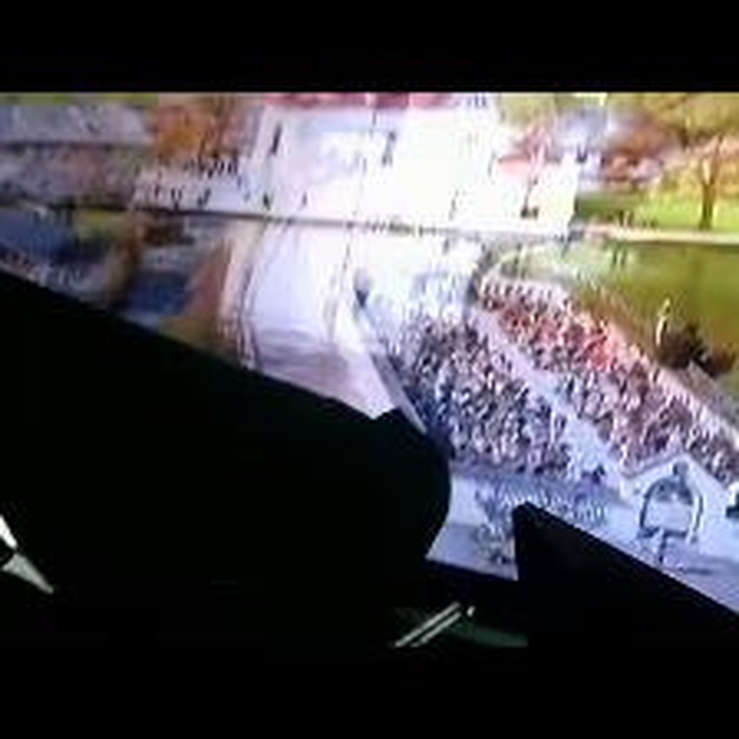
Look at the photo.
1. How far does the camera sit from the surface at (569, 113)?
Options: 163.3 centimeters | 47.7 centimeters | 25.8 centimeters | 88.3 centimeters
47.7 centimeters
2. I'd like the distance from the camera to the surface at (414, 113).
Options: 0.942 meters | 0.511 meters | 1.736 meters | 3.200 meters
0.511 meters
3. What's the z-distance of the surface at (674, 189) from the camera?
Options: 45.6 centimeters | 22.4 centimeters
45.6 centimeters
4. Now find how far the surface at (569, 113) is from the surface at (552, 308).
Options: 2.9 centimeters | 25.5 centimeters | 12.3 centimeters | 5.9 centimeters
12.3 centimeters
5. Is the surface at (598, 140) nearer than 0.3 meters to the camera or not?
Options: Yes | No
No
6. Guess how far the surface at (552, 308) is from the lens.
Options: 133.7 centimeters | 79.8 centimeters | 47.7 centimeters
47.7 centimeters
